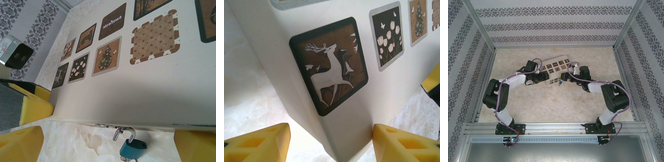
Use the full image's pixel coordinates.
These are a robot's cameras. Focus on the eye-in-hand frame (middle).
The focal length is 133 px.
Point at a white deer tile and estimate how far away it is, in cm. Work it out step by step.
Position in the image: (328, 65)
Edge pixels: (320, 27), (345, 99)
Apparent span = √((345 - 320)² + (99 - 27)²) = 76 px
True span ≈ 3.9 cm
Distance = focal length · true span / apparent span = 133 · 3.9 / 76 = 6.8 cm
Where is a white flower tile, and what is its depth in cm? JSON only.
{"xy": [387, 35], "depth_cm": 9.0}
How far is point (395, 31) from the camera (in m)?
0.095
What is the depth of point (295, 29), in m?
0.052
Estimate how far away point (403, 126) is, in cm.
32.9
